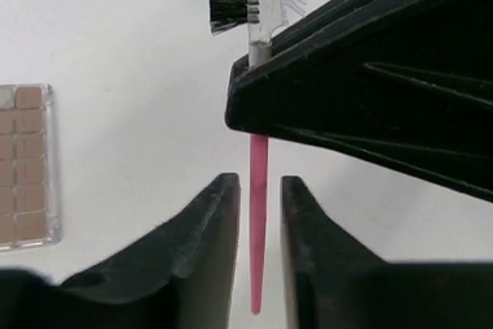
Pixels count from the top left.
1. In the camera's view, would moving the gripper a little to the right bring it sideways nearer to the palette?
No.
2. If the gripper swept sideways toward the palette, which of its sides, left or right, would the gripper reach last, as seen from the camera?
Left.
